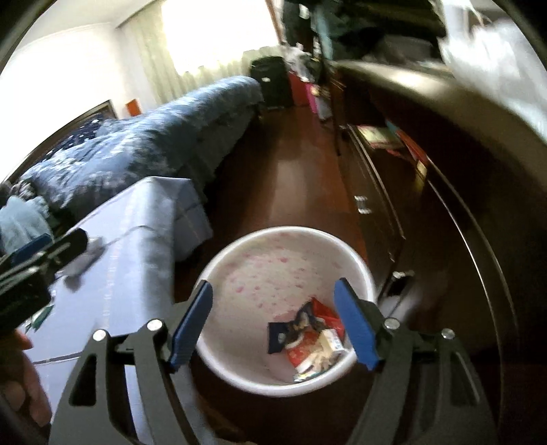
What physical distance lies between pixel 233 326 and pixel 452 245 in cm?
33.3

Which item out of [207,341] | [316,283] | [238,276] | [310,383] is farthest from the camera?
[316,283]

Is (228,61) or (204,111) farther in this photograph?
(228,61)

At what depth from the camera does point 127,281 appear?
7.16 inches

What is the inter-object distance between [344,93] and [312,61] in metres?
1.027

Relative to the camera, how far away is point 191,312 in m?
0.078

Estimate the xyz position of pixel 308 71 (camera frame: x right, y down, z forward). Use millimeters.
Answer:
(283, -1286, 1366)

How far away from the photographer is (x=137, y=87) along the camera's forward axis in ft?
7.740

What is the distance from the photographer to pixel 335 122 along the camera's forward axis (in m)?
1.076

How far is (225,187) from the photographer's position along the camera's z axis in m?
1.276

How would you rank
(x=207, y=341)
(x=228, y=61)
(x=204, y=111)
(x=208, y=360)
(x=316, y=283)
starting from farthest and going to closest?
(x=228, y=61) → (x=204, y=111) → (x=316, y=283) → (x=207, y=341) → (x=208, y=360)

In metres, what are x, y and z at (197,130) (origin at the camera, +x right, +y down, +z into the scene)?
(-0.330, -0.417, 0.800)

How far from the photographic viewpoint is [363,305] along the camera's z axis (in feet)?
0.271

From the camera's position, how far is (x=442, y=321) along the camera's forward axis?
171mm

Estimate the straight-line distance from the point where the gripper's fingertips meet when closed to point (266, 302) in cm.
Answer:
29.4

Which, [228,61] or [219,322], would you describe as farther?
[228,61]

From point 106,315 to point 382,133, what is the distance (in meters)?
0.830

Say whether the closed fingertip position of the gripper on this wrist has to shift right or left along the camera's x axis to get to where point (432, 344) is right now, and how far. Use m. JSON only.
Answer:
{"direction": "right", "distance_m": 0.061}

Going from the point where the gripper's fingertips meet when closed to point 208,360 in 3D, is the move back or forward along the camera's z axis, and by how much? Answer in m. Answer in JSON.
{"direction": "forward", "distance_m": 0.056}

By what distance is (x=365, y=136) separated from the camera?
2.002 ft

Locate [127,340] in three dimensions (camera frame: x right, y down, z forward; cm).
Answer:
(-5.7, 4.4, 5.8)

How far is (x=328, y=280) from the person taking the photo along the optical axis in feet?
1.109

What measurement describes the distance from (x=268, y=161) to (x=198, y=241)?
3.309 ft

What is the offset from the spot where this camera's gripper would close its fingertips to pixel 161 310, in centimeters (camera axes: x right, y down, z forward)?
(-11.2, 4.6, 4.5)

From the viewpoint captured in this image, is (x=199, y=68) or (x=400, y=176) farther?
(x=199, y=68)

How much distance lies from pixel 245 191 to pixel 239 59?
91.32 inches

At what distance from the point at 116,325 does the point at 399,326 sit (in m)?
0.222
